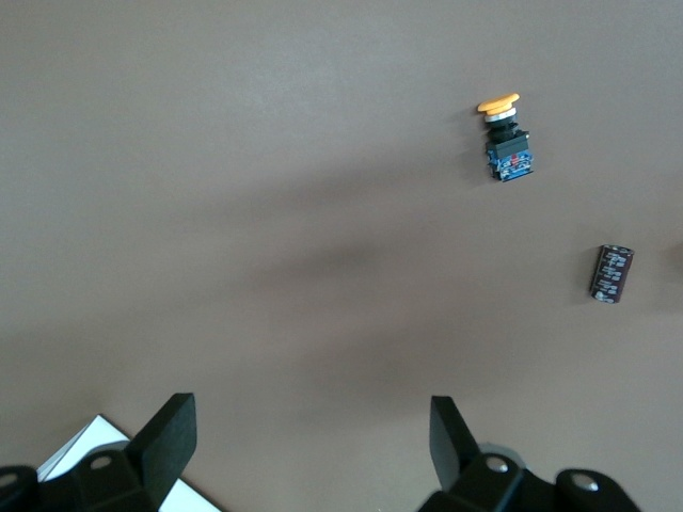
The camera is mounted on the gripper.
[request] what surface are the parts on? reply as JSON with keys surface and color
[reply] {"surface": "plain, smooth flat surface", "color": "grey-beige"}
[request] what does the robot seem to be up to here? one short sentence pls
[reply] The open gripper seems to be getting ready to pick up one of the small parts in front of it.
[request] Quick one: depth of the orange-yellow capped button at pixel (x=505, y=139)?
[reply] roughly 16.1 inches
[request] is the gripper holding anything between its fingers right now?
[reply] No, nothing between them.
